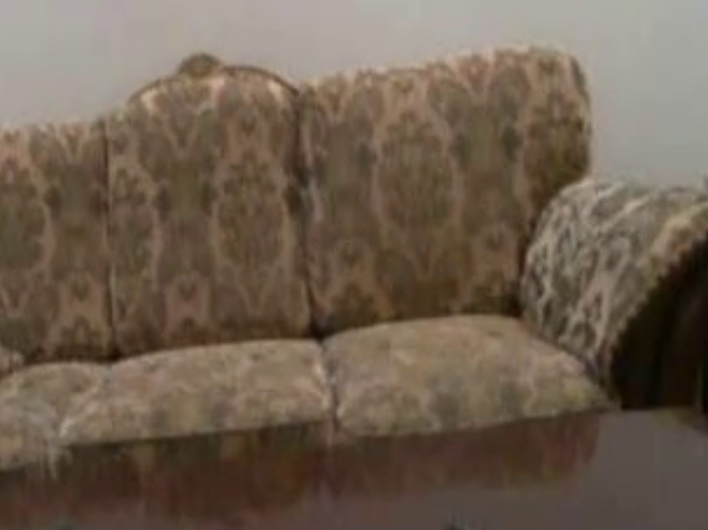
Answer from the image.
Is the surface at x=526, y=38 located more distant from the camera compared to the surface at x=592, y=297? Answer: Yep.
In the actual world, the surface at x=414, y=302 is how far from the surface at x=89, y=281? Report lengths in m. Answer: 0.88
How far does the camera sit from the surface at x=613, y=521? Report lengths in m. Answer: 0.83
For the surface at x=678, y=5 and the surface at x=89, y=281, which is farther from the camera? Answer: surface at x=678, y=5
